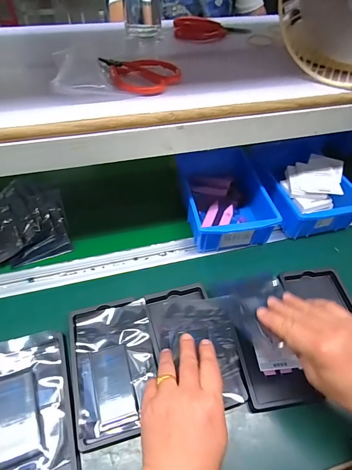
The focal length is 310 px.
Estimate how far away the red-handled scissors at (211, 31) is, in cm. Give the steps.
Edge pixels: (173, 26), (249, 32)
Physical size across the line of sight ~ 12.4 cm
Size in pixels = sqrt((249 - 173)**2 + (32 - 26)**2) = 76 px
Distance = focal length * physical size / size in pixels = 310 * 12.4 / 76 = 50.6 cm
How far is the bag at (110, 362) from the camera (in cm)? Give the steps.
Edge pixels: (110, 306), (116, 436)
Physical size across the line of sight ~ 15.8 cm
Size in pixels = sqrt((116 - 110)**2 + (436 - 306)**2) = 130 px
Distance = focal length * physical size / size in pixels = 310 * 15.8 / 130 = 37.7 cm
